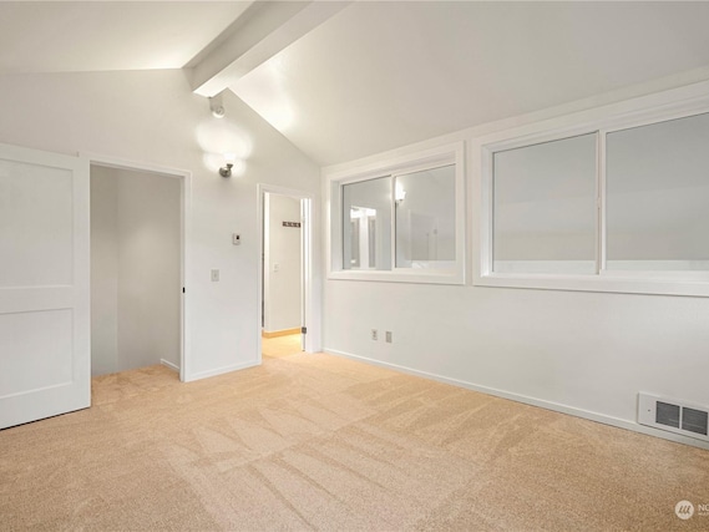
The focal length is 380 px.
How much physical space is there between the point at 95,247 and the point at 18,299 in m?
2.30

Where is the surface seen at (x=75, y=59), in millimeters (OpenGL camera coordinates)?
(-1978, 1470, -2775)

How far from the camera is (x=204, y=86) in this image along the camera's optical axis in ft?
11.6

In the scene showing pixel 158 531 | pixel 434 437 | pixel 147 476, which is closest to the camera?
pixel 158 531

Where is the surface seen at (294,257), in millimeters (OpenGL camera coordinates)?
(-976, 143, -6301)

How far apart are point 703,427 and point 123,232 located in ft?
19.5

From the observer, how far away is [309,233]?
479 centimetres

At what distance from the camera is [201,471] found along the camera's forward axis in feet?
7.07

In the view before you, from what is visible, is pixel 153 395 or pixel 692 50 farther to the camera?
pixel 153 395

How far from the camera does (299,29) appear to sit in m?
2.59

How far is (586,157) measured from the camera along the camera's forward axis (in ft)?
9.48

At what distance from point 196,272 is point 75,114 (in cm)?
159

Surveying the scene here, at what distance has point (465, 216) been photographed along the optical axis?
3420mm

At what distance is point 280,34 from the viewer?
2.63 metres

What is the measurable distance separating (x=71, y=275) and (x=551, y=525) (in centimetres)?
354

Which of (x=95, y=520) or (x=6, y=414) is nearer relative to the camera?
(x=95, y=520)

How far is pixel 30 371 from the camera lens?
2.87 meters

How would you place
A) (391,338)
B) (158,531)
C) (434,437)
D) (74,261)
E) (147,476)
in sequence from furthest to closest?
(391,338)
(74,261)
(434,437)
(147,476)
(158,531)

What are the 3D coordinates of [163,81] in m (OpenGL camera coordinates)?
(-1.74, 1.69, -3.54)

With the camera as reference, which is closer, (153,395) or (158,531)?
(158,531)

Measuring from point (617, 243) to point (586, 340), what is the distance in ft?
2.49

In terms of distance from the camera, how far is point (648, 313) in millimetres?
2496

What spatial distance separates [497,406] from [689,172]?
7.06ft
